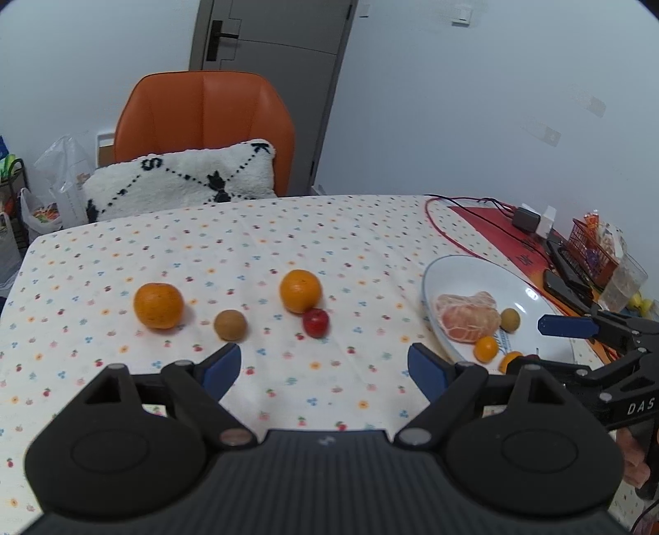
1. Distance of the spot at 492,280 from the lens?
Its depth is about 35.7 cm.
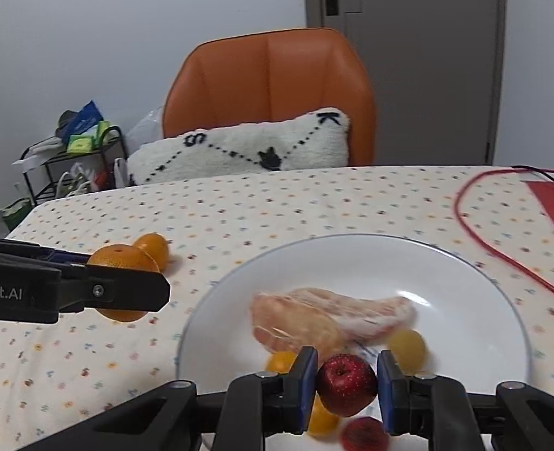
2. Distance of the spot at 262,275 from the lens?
Its depth is about 29.7 cm.
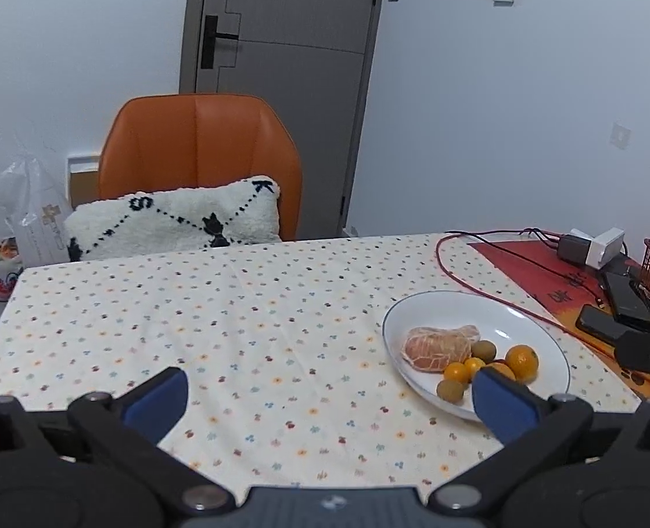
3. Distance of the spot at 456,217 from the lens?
Its depth is about 149.7 cm.
